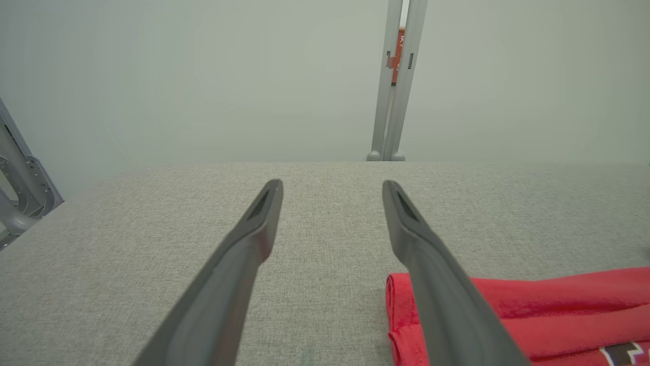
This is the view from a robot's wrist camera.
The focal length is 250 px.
what depth is the surface at (589, 188) at
A. 33.9 centimetres
B. 69.4 centimetres
C. 16.5 centimetres
=> A. 33.9 centimetres
Depth of the surface at (512, 249) from the viewer?
A. 11.7 centimetres
B. 16.5 centimetres
C. 23.4 centimetres
=> C. 23.4 centimetres
The surface at (301, 37) — depth?
A. 56.4 centimetres
B. 33.6 centimetres
=> A. 56.4 centimetres
How far does the camera sit from the surface at (178, 142)?
A. 68.4 centimetres
B. 20.4 centimetres
C. 37.3 centimetres
=> A. 68.4 centimetres
